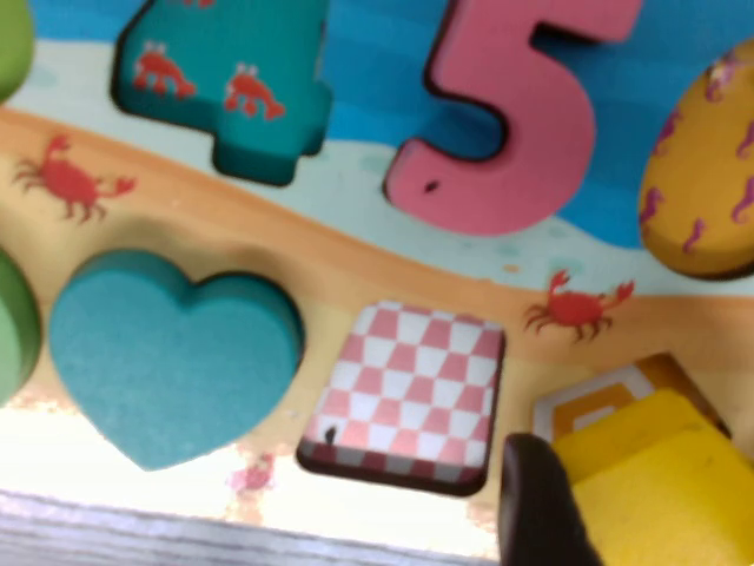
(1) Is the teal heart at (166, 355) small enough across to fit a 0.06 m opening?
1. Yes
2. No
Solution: 1. Yes
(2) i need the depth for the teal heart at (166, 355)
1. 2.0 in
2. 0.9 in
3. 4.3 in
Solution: 3. 4.3 in
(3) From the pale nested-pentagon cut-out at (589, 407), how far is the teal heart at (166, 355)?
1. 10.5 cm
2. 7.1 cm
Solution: 2. 7.1 cm
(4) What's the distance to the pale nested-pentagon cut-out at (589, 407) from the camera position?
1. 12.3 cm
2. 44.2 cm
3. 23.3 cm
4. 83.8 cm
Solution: 1. 12.3 cm
